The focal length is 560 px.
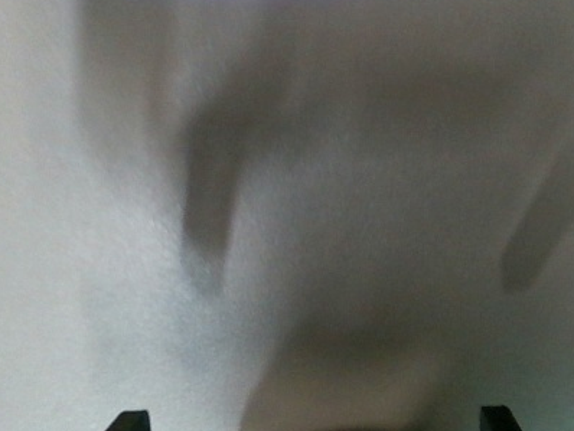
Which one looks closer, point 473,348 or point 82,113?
point 82,113

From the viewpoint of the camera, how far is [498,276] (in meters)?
0.158

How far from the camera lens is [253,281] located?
16.7 centimetres

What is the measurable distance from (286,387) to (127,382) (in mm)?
54

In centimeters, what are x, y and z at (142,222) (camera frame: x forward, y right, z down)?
(15.6, -3.8, 0.2)

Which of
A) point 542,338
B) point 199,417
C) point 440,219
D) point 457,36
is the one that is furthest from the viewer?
point 199,417

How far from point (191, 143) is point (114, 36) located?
0.096ft

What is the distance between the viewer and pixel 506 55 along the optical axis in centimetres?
12.0

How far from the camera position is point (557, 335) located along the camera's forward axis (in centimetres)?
17.1

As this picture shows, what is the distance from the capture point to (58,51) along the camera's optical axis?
0.423 ft

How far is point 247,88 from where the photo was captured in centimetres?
13.0

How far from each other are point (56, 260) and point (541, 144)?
136 mm

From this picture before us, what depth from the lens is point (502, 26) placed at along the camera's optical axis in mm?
116

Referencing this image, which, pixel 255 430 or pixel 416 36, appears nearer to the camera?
pixel 416 36

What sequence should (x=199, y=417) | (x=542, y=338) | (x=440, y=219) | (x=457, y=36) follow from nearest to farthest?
(x=457, y=36) < (x=440, y=219) < (x=542, y=338) < (x=199, y=417)

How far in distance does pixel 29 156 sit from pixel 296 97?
0.069 meters

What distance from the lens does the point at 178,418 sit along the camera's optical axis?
0.690 feet

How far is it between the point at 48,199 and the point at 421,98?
100mm

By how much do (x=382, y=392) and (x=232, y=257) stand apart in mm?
78

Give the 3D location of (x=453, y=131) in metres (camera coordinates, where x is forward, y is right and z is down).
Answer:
(0.132, 0.041, -0.020)

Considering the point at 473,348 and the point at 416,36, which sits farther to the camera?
the point at 473,348

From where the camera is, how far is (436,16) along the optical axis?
0.116 meters

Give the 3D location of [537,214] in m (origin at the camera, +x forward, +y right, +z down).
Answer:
(0.144, 0.068, 0.000)
